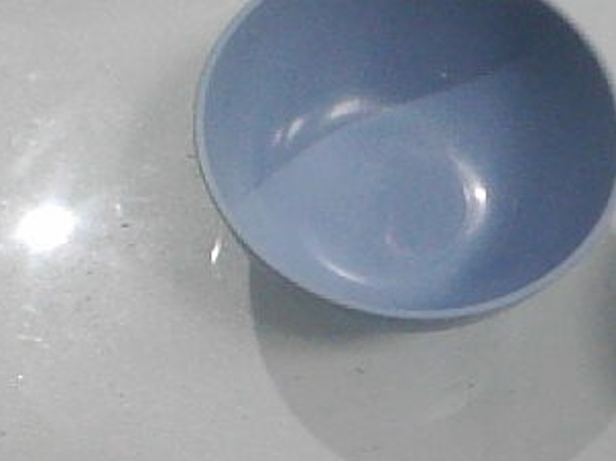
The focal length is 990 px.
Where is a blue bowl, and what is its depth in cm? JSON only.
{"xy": [411, 124], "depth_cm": 36.8}
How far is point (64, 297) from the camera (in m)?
0.35
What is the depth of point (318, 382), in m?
0.34
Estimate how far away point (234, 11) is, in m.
0.40
